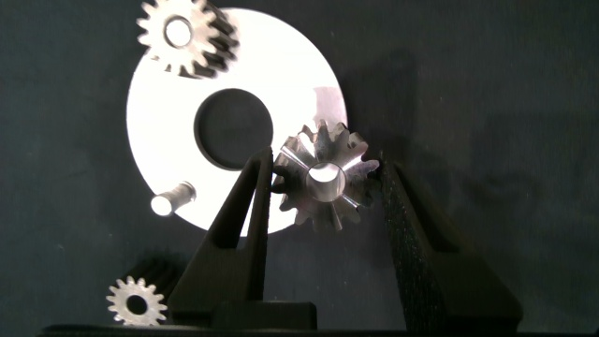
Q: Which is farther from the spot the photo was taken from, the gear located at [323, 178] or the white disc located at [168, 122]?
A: the white disc
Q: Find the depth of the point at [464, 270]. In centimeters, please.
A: about 7.1 cm
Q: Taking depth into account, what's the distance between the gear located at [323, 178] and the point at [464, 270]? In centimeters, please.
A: about 5.6 cm
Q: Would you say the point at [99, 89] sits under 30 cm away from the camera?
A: yep
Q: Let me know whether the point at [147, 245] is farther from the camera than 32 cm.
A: nope
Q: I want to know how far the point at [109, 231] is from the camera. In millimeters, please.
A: about 212 mm
